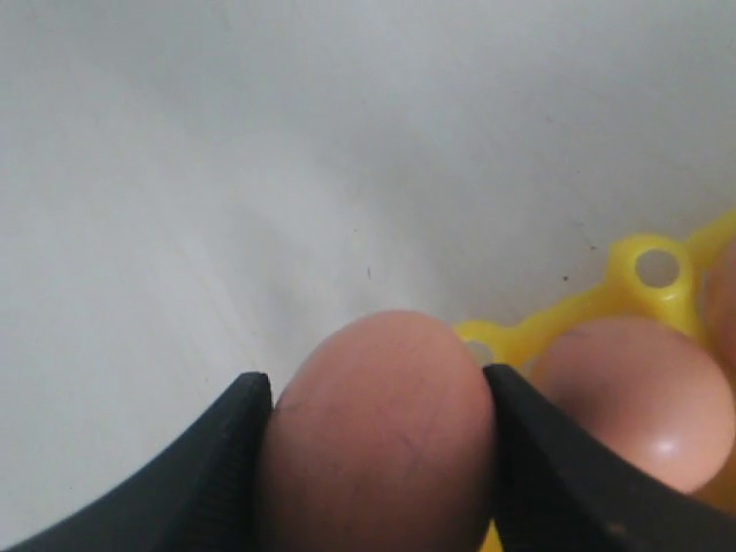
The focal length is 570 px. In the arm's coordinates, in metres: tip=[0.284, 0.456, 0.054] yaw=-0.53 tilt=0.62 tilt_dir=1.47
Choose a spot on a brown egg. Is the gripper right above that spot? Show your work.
Brown egg: pixel (380, 450)
Where the gripper would land: (374, 411)
Offset right in the picture ≈ 0.009 m
Offset up in the picture ≈ -0.003 m
Picture right, in the arm's axes = (cos(yaw), sin(yaw)) = (cos(-0.53), sin(-0.53)) = (0.863, -0.506)
Picture up, in the arm's axes = (-sin(yaw), cos(yaw)) = (0.506, 0.863)
Move = offset right · picture right + offset up · picture up = 0.009 · (0.863, -0.506) + (-0.003) · (0.506, 0.863) = (0.006, -0.007) m
New position = tip + move = (0.284, 0.456) + (0.006, -0.007) = (0.290, 0.449) m
Distance to move = √(0.006² + (-0.007)²) = 0.009 m
Lined up (within 0.02 m)? 0.009 < 0.02, so yes
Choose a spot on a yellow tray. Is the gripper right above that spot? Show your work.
Yellow tray: pixel (656, 301)
Where the gripper would land: (374, 411)
Offset right in the picture ≈ 0.060 m
Offset up in the picture ≈ 0.026 m
Picture right, in the arm's axes = (cos(yaw), sin(yaw)) = (cos(-0.53), sin(-0.53)) = (0.863, -0.506)
Picture up, in the arm's axes = (-sin(yaw), cos(yaw)) = (0.506, 0.863)
Move = offset right · picture right + offset up · picture up = 0.060 · (0.863, -0.506) + 0.026 · (0.506, 0.863) = (0.065, -0.008) m
New position = tip + move = (0.284, 0.456) + (0.065, -0.008) = (0.349, 0.448) m
Distance to move = √(0.065² + (-0.008)²) = 0.065 m
Lined up (within 0.02 m)? 0.065 ≥ 0.02, so no
